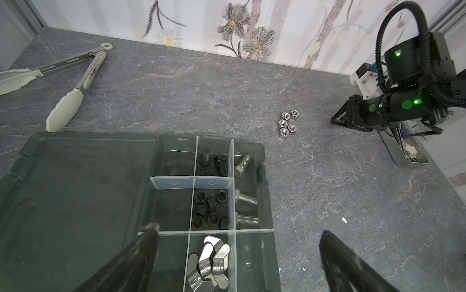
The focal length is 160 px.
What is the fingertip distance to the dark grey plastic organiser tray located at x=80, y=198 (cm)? It's 29.9 cm.
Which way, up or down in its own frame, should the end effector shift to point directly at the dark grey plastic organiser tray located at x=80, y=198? You'd move down.
